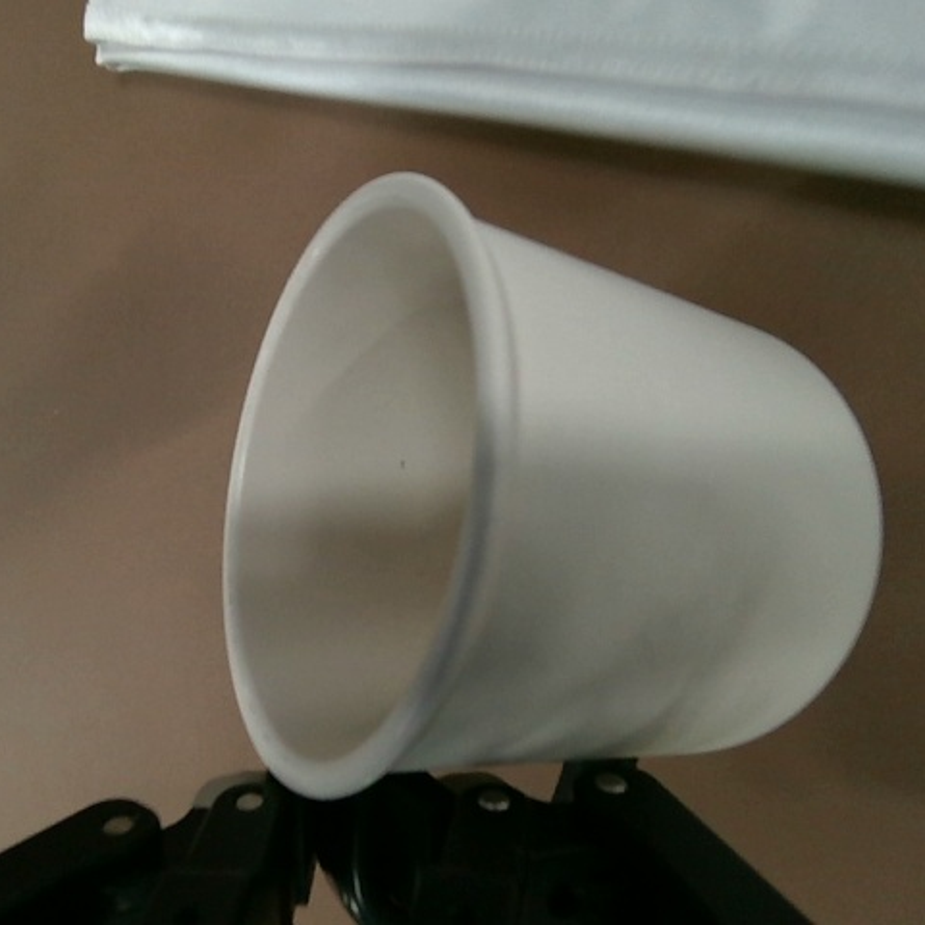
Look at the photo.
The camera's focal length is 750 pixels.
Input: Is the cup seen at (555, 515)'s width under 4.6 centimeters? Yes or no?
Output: no
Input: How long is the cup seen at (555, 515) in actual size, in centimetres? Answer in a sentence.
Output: I'd say 11.5 centimeters.
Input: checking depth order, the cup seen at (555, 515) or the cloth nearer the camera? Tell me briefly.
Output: The cup.
